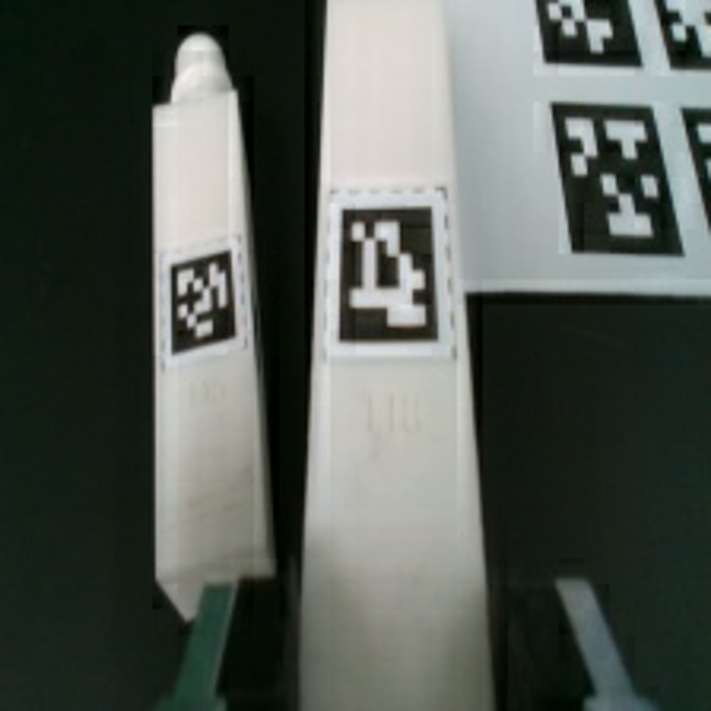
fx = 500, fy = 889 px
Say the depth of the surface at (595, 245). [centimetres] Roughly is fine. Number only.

21

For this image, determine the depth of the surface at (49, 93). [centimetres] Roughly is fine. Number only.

22

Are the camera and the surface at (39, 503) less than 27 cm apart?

yes

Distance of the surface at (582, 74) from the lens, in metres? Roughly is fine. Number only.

0.24

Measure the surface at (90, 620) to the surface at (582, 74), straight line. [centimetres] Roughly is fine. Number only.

24

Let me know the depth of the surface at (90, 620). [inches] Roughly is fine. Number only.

6

